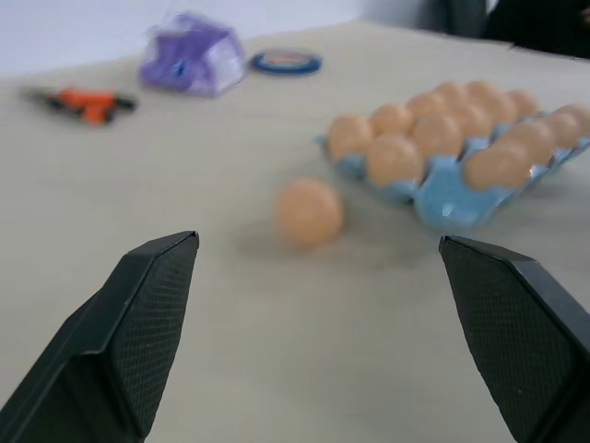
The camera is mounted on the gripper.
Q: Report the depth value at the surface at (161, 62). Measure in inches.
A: 17.8in, roughly.
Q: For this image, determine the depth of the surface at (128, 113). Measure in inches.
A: Maybe 15.9in.
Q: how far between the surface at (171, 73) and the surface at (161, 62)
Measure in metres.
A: Looks like 0.018m.
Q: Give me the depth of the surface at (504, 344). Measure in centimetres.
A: 7.3cm from the camera.
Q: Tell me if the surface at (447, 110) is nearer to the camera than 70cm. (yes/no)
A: yes
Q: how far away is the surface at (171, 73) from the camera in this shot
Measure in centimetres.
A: 45.4cm or so.
